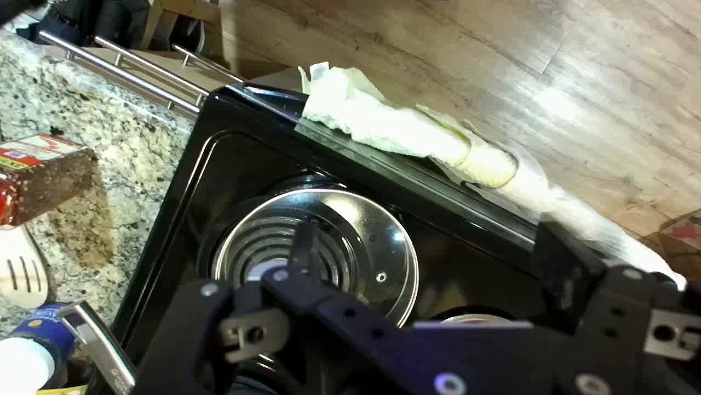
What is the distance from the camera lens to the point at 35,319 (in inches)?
18.38

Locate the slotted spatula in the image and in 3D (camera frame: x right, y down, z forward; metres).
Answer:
[19, 258], at (-0.390, 0.069, 0.472)

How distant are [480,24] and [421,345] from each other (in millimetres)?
1297

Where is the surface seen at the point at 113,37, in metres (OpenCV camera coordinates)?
(-0.421, -0.283, 0.707)

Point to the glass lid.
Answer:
(361, 252)

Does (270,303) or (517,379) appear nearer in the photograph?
(517,379)

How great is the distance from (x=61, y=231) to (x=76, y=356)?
0.17 meters

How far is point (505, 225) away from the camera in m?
0.46

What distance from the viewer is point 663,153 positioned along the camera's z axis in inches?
52.85

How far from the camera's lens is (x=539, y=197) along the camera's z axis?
1.603 ft

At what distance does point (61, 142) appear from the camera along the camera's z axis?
421 mm

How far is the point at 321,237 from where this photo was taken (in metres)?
0.41

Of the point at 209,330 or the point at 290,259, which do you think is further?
the point at 290,259

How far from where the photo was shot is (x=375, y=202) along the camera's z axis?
0.39m

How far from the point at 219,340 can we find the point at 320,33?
1209 millimetres

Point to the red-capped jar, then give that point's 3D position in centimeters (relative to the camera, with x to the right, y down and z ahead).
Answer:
[55,176], at (-28.7, -2.2, 38.8)

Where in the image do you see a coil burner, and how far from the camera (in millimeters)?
(257, 235), 412 millimeters

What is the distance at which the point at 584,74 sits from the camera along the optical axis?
1.26 metres

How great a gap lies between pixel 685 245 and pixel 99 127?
1.65 metres

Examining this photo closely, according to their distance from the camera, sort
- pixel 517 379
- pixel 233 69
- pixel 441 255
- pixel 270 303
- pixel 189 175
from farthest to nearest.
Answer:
pixel 233 69, pixel 441 255, pixel 189 175, pixel 270 303, pixel 517 379

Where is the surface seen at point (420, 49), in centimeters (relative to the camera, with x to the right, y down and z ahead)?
(20.5, -45.1, 121.2)

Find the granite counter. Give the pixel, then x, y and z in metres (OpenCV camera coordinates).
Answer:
(126, 121), at (-0.242, -0.083, 0.431)

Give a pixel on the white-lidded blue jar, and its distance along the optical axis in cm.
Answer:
(43, 334), 44.9 cm
